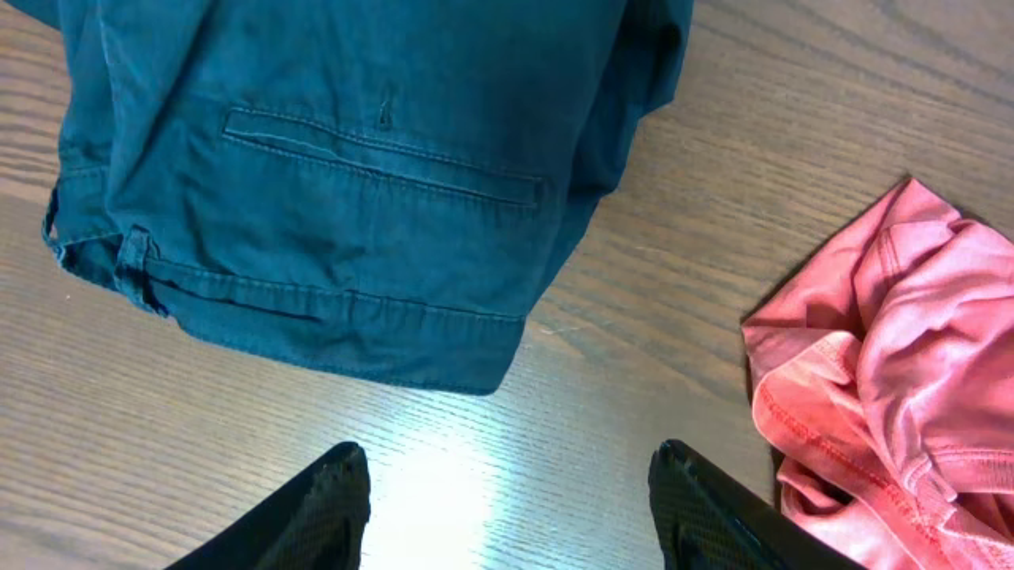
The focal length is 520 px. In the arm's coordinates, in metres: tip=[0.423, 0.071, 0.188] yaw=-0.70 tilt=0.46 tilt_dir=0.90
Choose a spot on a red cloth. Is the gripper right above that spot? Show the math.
Red cloth: pixel (881, 334)
Where the gripper would land: (512, 360)
Error right in the image ~ 0.188 m
Error up in the image ~ 0.012 m
Image right, in the arm's axes = (cos(yaw), sin(yaw)) = (cos(-0.70), sin(-0.70)) = (0.765, -0.644)
Image up, in the arm's axes = (-sin(yaw), cos(yaw)) = (0.644, 0.765)
Move = error right * image right + error up * image up = 0.188 * (0.765, -0.644) + 0.012 * (0.644, 0.765) = (0.152, -0.112) m
Target = tip + move = (0.423, 0.071) + (0.152, -0.112) = (0.575, -0.041) m
Length of the move = sqrt(0.152**2 + (-0.112)**2) = 0.189 m
Lined up (within 0.02 m)? 0.189 >= 0.02, so no
